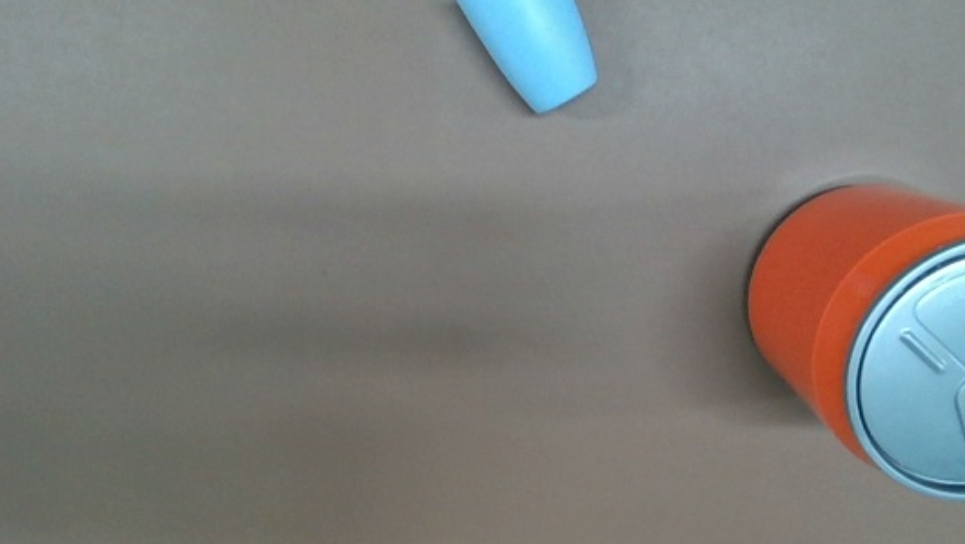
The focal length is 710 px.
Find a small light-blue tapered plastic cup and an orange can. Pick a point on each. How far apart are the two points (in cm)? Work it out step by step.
Small light-blue tapered plastic cup: pixel (518, 4), depth ≈ 48.0 cm
Orange can: pixel (942, 332), depth ≈ 39.8 cm
Difference in the image plane ≈ 33.1 cm
Depth difference = 48.0 − 39.8 = 8.2 cm
Straight-line distance = √(difference in the image plane² + depth difference²) = √(33.1² + 8.2²) = 34.1 cm
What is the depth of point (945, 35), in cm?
53.7
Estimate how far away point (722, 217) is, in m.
0.585
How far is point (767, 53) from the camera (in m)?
0.546
